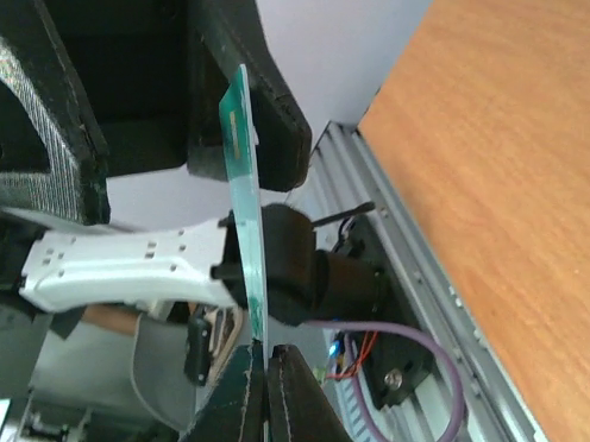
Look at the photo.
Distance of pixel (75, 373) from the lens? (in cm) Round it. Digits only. 309
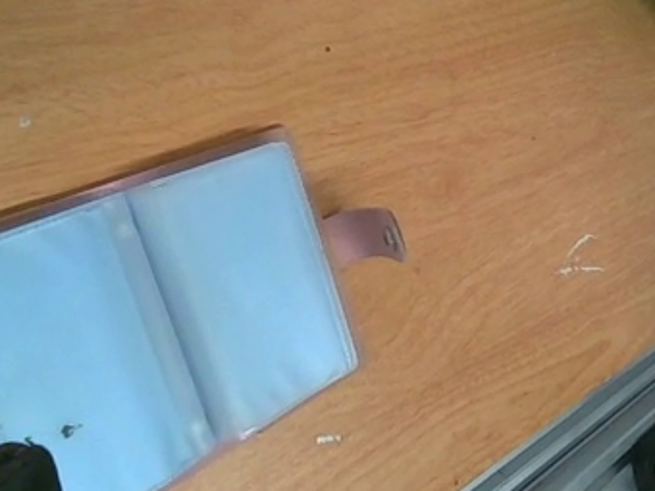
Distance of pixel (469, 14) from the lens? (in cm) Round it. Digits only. 37
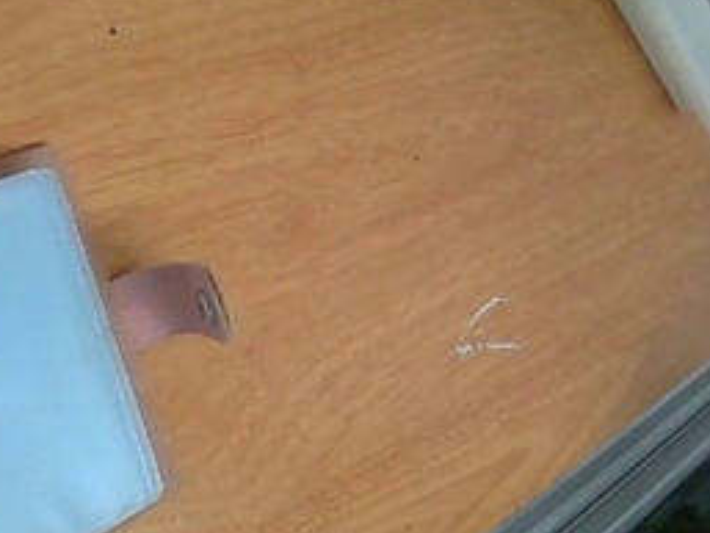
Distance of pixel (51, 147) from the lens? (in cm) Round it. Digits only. 29
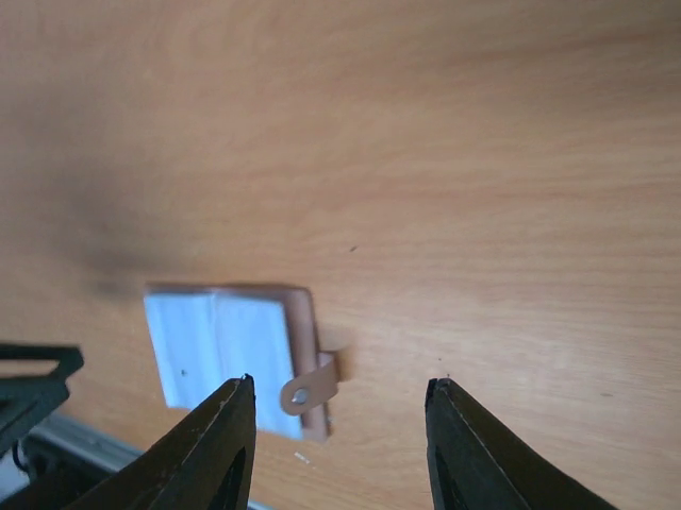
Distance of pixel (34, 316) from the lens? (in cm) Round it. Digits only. 44
